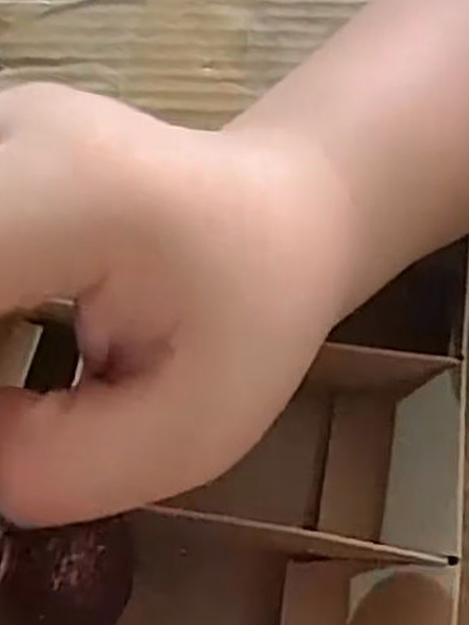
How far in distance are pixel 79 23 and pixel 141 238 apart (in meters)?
0.22

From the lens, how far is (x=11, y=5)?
0.33m

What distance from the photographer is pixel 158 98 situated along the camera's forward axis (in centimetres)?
30.8

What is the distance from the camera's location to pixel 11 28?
32.8 centimetres

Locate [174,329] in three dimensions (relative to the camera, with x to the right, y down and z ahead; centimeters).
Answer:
(-1.0, 0.2, 14.4)

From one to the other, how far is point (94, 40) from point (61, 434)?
21.9 centimetres

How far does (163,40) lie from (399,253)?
0.526 feet

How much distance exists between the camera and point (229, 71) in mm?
311

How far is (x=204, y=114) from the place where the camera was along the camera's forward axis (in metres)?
0.31

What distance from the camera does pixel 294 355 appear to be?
0.548ft

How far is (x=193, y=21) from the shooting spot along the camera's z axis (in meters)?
0.32

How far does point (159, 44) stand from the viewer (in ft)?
1.04

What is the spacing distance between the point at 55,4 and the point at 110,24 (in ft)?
0.08

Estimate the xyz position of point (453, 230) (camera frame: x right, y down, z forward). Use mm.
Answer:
(56, -21, 217)

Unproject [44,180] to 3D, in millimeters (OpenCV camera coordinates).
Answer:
(-29, -20, 130)

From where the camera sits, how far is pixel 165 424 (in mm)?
148

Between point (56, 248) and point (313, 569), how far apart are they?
0.14m
